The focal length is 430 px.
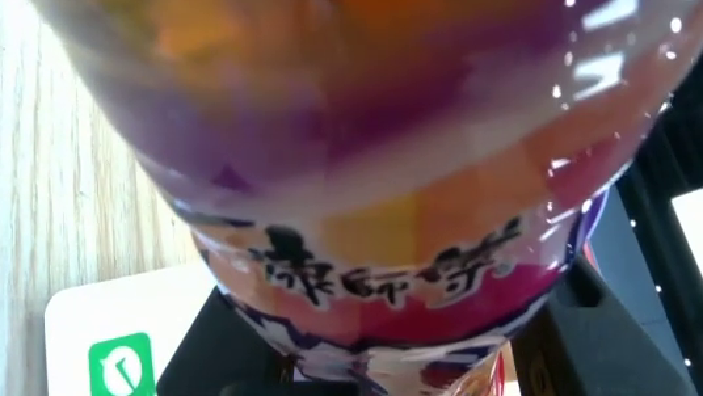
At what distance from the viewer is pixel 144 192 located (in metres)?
0.186

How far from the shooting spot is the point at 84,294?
12.0cm

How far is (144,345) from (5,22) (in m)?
0.114

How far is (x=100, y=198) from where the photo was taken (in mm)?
161

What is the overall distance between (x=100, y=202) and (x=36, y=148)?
0.028 m

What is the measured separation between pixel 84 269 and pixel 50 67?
0.237ft

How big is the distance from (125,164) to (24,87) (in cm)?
4.5

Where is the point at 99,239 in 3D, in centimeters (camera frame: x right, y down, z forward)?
(-8.8, 1.5, 15.4)

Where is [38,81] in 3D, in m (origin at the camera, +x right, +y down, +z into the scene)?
(-0.105, -0.039, 0.149)

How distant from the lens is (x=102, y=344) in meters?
0.116

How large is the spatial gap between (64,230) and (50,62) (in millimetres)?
61

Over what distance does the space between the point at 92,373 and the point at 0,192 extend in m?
0.058

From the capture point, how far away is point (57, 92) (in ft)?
0.508

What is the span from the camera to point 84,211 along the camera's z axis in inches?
5.98

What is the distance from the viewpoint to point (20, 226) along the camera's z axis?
5.03 inches

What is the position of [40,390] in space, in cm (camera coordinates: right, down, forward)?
(-8.3, 5.1, 11.9)

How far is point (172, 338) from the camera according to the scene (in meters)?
0.116

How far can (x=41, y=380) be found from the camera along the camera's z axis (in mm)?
120
